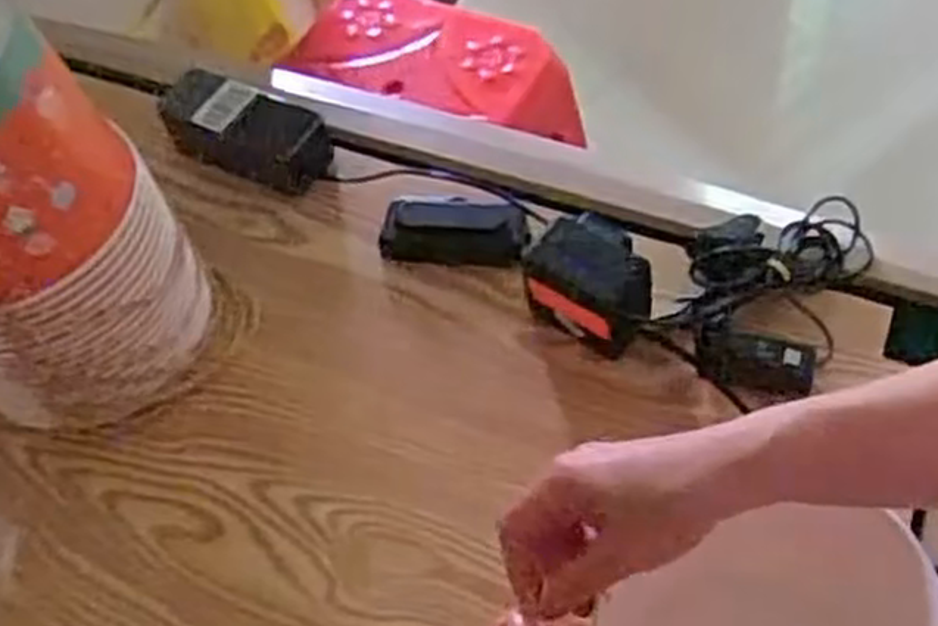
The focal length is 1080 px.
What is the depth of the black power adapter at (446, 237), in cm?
79.1
